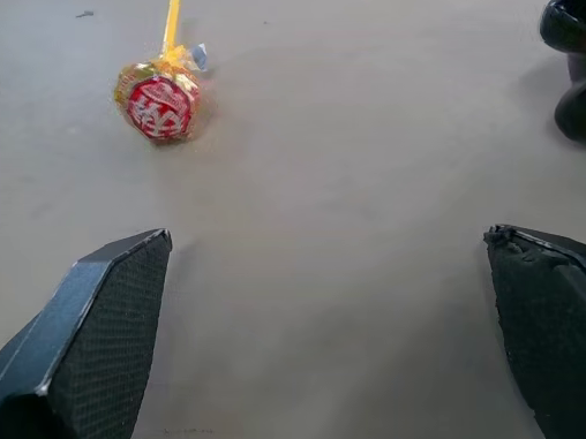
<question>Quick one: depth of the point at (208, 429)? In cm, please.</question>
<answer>~8.9 centimeters</answer>
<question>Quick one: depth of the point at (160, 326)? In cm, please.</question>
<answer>~10.1 centimeters</answer>
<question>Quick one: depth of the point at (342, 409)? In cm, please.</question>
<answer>~8.7 centimeters</answer>
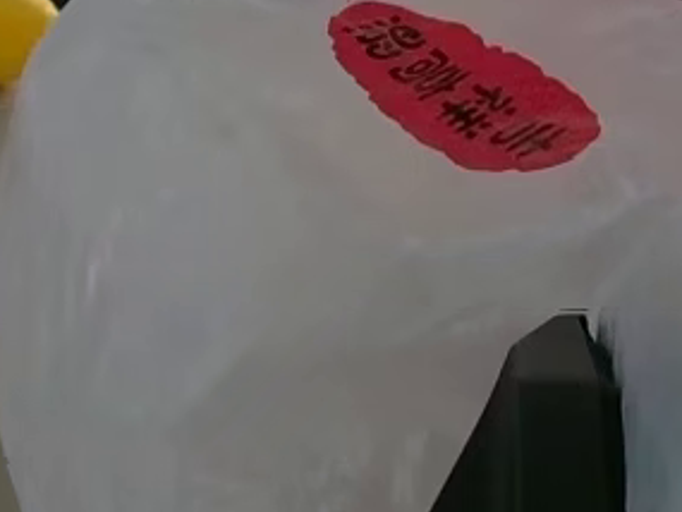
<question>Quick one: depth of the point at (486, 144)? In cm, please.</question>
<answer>~13.9 centimeters</answer>
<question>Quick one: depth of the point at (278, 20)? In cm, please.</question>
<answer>~17.5 centimeters</answer>
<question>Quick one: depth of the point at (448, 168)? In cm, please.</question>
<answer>~13.4 centimeters</answer>
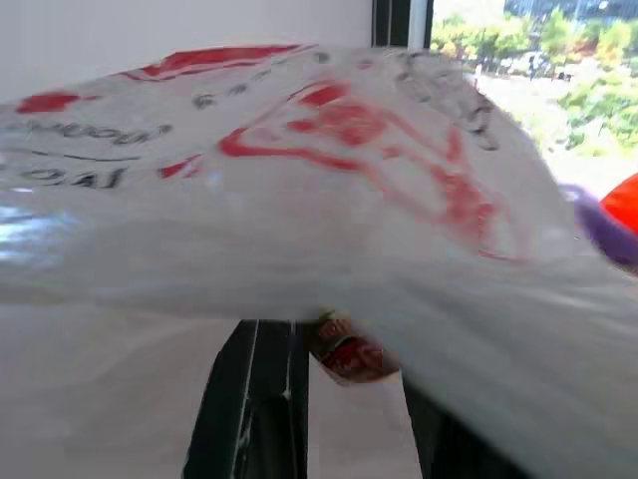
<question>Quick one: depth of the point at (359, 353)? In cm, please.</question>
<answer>~8.3 centimeters</answer>
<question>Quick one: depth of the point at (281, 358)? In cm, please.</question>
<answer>~6.4 centimeters</answer>
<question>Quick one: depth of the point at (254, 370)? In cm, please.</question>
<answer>~6.2 centimeters</answer>
